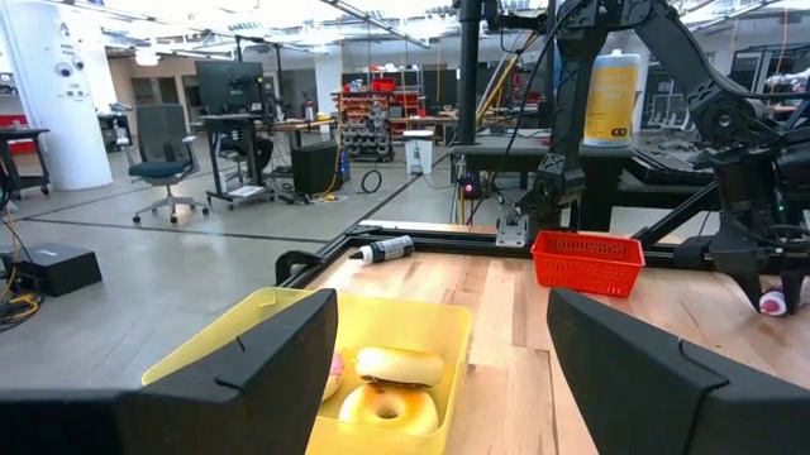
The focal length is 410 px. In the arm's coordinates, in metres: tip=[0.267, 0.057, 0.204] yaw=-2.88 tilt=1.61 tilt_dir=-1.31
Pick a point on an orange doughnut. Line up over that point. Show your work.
Orange doughnut: pixel (395, 408)
Going straight down, the gripper lands: below the image
Gap right in the image ≈ -0.030 m
Gap up in the image ≈ 0.185 m
Image right, in the arm's axes = (cos(yaw), sin(yaw)) = (cos(-2.88), sin(-2.88)) = (-0.966, -0.259)
Image up, in the arm's axes = (-sin(yaw), cos(yaw)) = (0.259, -0.966)
Move = gap right * image right + gap up * image up = -0.030 * (-0.966, -0.259) + 0.185 * (0.259, -0.966) = (0.077, -0.171) m
New position = tip + move = (0.267, 0.057) + (0.077, -0.171) = (0.344, -0.114) m
Length of the move = sqrt(0.077^2 + (-0.171)^2) = 0.188 m
Lined up to begin with (within 0.02 m)? 0.188 >= 0.02, so no
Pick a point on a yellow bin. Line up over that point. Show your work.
Yellow bin: pixel (389, 322)
Going straight down, the gripper lands: below the image
Gap right in the image ≈ -0.042 m
Gap up in the image ≈ 0.312 m
Image right, in the arm's axes = (cos(yaw), sin(yaw)) = (cos(-2.88), sin(-2.88)) = (-0.966, -0.259)
Image up, in the arm's axes = (-sin(yaw), cos(yaw)) = (0.259, -0.966)
Move = gap right * image right + gap up * image up = -0.042 * (-0.966, -0.259) + 0.312 * (0.259, -0.966) = (0.121, -0.291) m
New position = tip + move = (0.267, 0.057) + (0.121, -0.291) = (0.388, -0.234) m
Length of the move = sqrt(0.121^2 + (-0.291)^2) = 0.315 m
Lined up to begin with (within 0.02 m)? 0.315 >= 0.02, so no
